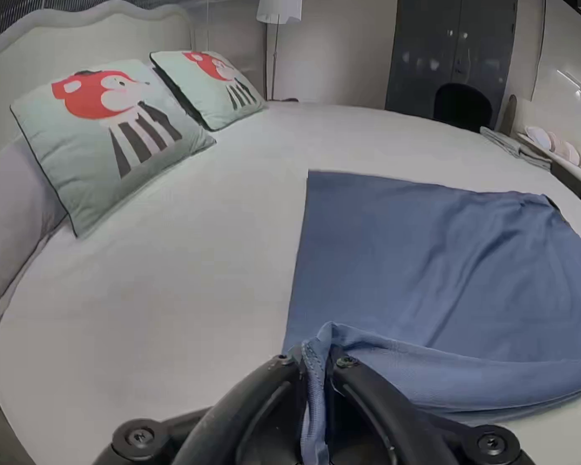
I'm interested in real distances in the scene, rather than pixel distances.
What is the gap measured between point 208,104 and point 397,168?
0.633m

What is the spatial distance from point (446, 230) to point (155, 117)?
1.953ft

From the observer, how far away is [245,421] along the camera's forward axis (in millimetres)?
54

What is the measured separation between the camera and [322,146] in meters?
0.552

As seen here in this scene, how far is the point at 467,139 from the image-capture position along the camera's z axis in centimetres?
77.0

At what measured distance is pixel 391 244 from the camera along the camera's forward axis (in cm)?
27.2

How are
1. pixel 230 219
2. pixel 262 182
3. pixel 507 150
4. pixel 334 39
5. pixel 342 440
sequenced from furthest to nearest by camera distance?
1. pixel 334 39
2. pixel 507 150
3. pixel 262 182
4. pixel 230 219
5. pixel 342 440

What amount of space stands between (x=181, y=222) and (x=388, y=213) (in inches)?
11.77

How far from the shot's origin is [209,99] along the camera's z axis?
70.6 cm

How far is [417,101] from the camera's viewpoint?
2.184 m

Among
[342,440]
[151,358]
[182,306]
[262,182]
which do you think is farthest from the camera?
[262,182]

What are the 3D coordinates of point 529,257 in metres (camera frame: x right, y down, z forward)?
(0.361, 0.033, 0.232)

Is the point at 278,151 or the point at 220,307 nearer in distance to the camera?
the point at 220,307

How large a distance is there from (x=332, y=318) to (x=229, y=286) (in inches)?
4.24

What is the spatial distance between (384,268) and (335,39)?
2.744 m

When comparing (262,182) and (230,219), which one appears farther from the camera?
(262,182)

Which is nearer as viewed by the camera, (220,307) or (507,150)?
(220,307)

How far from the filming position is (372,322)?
19.3 cm

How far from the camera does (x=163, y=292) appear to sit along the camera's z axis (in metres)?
0.229

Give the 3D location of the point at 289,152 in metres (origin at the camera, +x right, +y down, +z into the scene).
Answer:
(-0.004, -0.182, 0.518)

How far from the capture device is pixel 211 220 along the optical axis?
0.324m

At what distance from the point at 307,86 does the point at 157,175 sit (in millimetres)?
2475

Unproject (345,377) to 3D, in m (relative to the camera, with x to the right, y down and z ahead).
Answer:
(0.018, 0.051, 0.072)
